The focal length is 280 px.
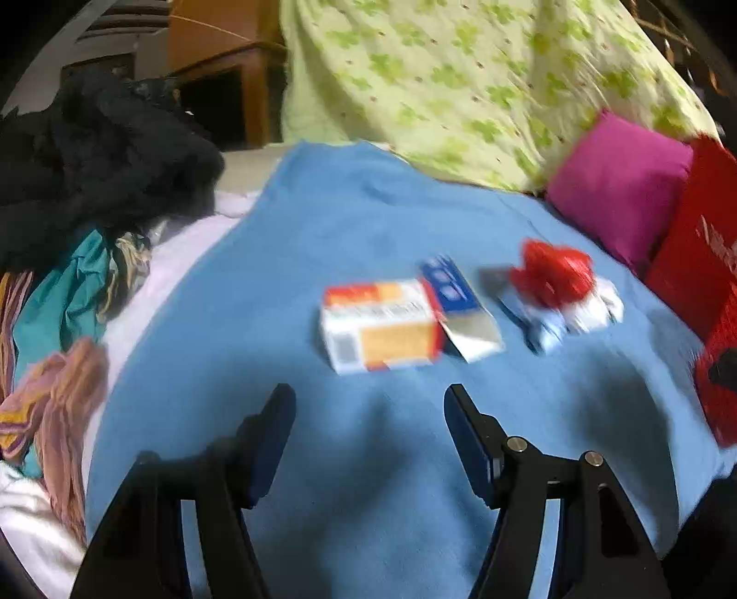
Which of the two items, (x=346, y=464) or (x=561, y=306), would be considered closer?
(x=346, y=464)

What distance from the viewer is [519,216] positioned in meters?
0.47

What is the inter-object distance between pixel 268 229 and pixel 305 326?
23.2cm

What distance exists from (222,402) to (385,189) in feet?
1.56

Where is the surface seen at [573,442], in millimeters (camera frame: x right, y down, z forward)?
(159, 98, 159)

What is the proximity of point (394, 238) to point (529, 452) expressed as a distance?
0.35 m

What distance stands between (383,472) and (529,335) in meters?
0.18

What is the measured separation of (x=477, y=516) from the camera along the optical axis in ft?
0.43

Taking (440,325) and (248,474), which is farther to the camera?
(440,325)

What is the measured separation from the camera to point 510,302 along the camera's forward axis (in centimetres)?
26.2

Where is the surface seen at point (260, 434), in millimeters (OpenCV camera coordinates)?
(-35, 39, 82)

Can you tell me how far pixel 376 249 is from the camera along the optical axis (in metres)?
0.36

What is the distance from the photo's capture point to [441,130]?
2.323 feet

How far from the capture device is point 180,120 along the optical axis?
50.4 centimetres

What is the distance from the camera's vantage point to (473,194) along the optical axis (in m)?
0.55

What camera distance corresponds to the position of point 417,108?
0.70 meters

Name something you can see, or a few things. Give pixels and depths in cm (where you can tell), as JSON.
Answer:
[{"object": "orange-and-white box", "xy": [380, 325], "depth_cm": 18.7}, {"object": "red plastic bag", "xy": [553, 272], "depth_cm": 19.9}, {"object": "blue box", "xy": [454, 295], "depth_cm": 21.9}, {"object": "blue blanket", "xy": [359, 217], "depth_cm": 43.5}, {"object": "green-flowered quilt", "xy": [461, 79]}]

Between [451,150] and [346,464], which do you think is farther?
[451,150]
